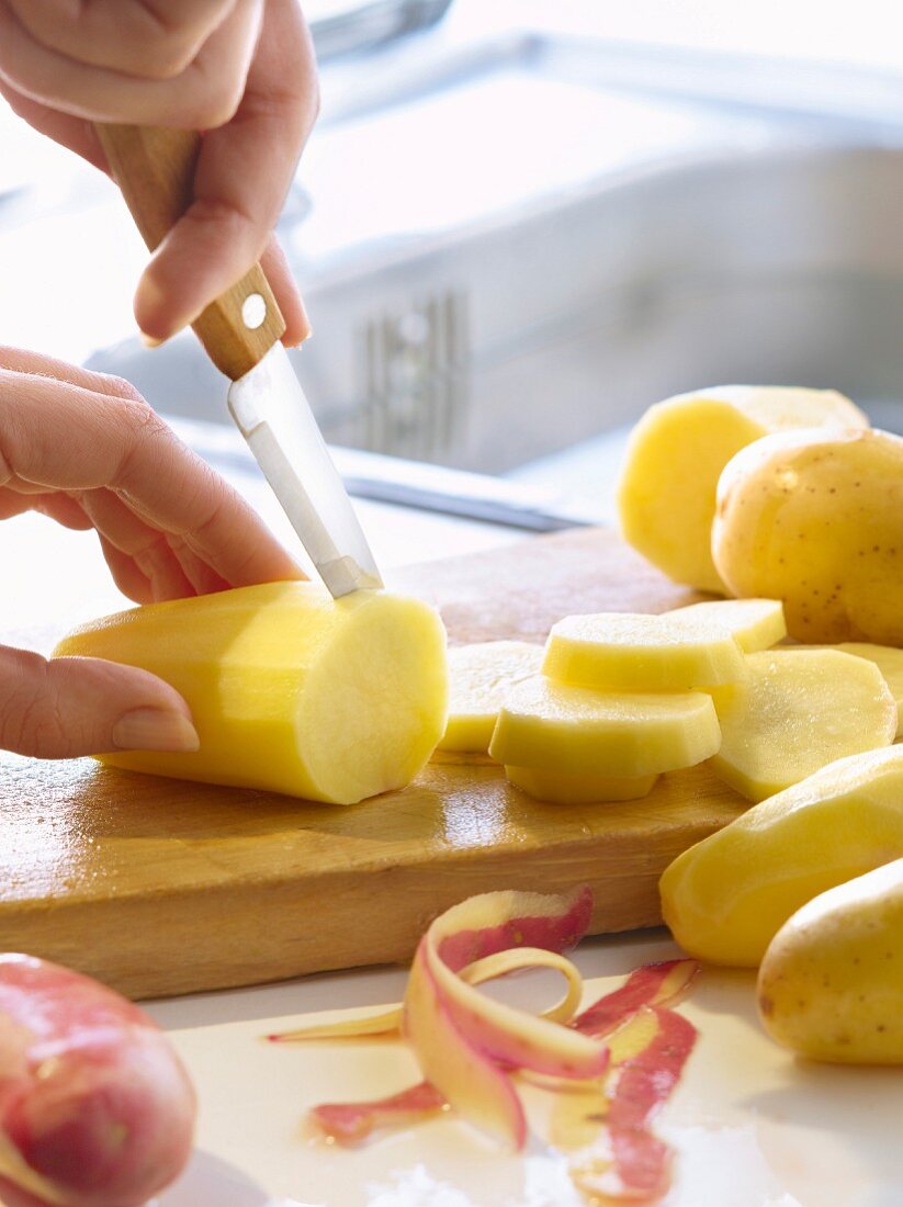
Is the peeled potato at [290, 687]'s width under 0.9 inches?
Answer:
No.
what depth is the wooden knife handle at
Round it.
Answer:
About 16 inches.
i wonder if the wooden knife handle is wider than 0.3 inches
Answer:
Yes.
